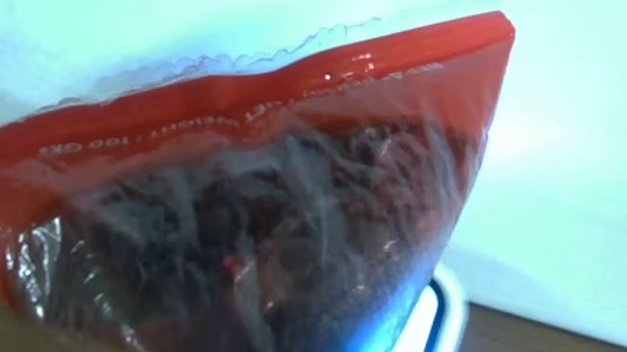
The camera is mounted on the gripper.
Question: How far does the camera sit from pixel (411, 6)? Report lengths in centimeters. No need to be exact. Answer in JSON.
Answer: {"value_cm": 18}

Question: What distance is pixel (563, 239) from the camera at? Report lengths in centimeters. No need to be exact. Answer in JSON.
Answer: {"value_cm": 25}

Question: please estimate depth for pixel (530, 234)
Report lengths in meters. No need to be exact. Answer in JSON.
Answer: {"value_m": 0.25}

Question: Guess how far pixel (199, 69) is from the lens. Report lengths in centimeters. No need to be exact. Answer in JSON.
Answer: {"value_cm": 23}

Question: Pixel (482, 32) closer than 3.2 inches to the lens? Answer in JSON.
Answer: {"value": false}

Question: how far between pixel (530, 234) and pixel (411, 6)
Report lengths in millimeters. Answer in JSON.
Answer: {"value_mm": 145}

